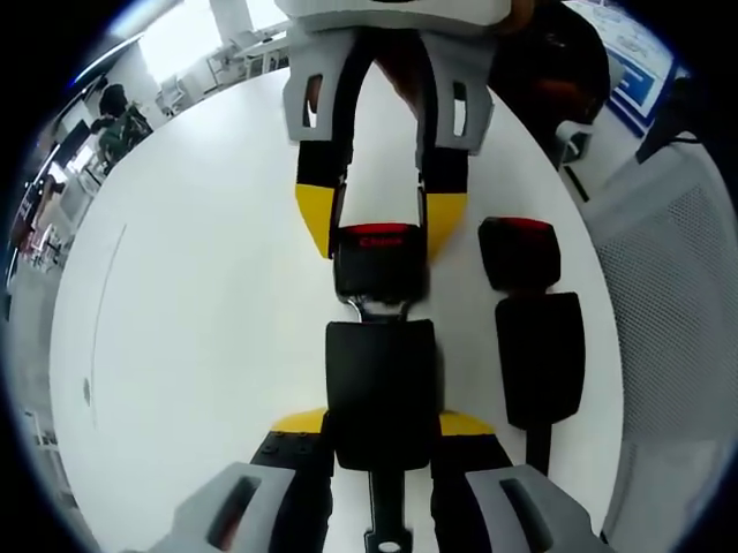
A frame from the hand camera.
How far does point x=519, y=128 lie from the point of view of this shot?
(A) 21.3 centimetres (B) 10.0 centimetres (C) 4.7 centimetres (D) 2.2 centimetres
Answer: A
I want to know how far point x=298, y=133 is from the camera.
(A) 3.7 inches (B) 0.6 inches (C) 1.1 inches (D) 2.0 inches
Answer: A
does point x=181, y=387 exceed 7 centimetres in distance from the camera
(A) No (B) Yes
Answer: B
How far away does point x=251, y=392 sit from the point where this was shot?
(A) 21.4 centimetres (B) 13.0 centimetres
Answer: B
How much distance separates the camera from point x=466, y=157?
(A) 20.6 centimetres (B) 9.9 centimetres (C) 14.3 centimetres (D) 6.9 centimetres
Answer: B
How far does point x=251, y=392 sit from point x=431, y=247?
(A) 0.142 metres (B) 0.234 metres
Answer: A
